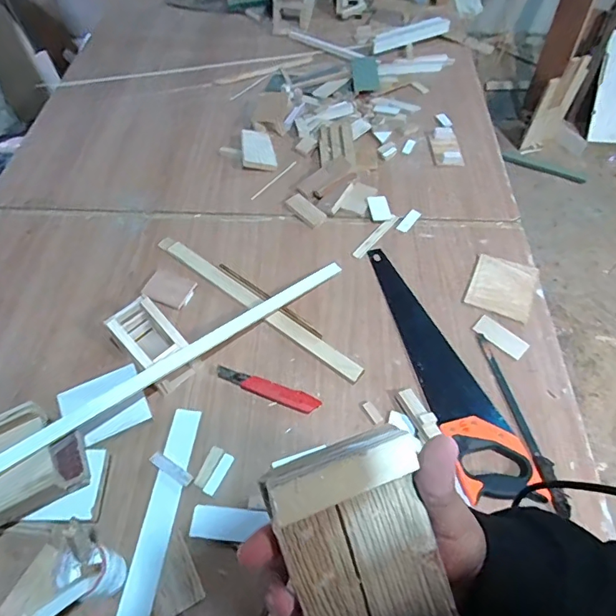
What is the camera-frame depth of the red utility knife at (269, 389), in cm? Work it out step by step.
Edges: (217, 370), (318, 407)
Actual size across the view ≈ 18.2 cm
Apparent size = √((318 − 217)² + (407 − 370)²) = 108 px
Focal length ≈ 460 px
Depth = focal length × actual size / apparent size = 460 × 18.2 / 108 = 77.5 cm
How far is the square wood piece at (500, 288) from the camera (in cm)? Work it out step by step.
Edges: (471, 276), (533, 297)
Actual size across the view ≈ 12.8 cm
Apparent size = √((533 − 471)² + (297 − 276)²) = 65 px
Depth = focal length × actual size / apparent size = 460 × 12.8 / 65 = 90.6 cm
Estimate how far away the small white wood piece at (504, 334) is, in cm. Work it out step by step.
Edges: (477, 321), (524, 353)
Actual size across the view ≈ 10.4 cm
Apparent size = √((524 − 477)² + (353 − 321)²) = 57 px
Depth = focal length × actual size / apparent size = 460 × 10.4 / 57 = 83.9 cm
